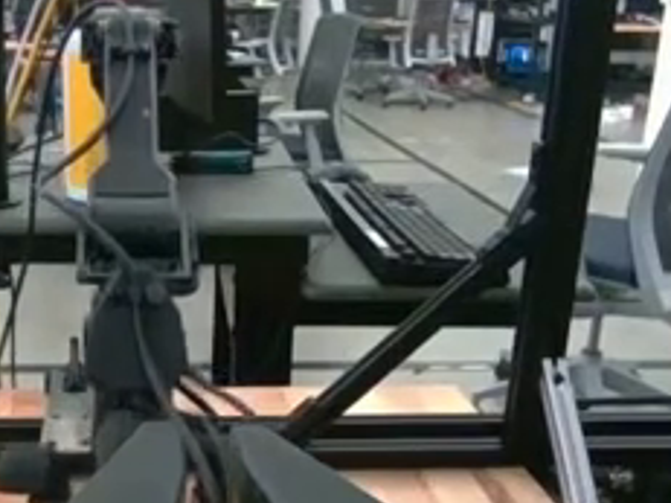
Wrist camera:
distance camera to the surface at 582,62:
67.1 centimetres
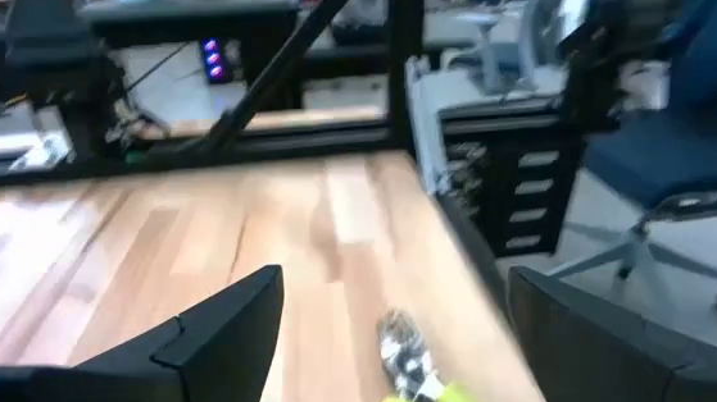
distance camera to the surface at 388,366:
22.5 centimetres
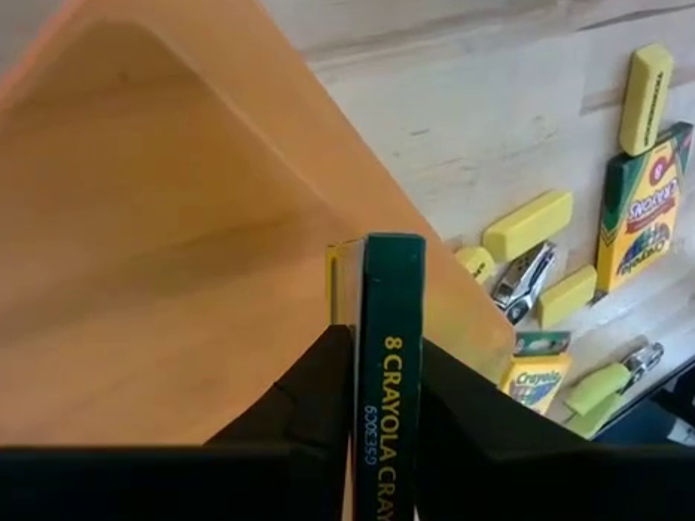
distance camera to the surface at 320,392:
7.3 centimetres
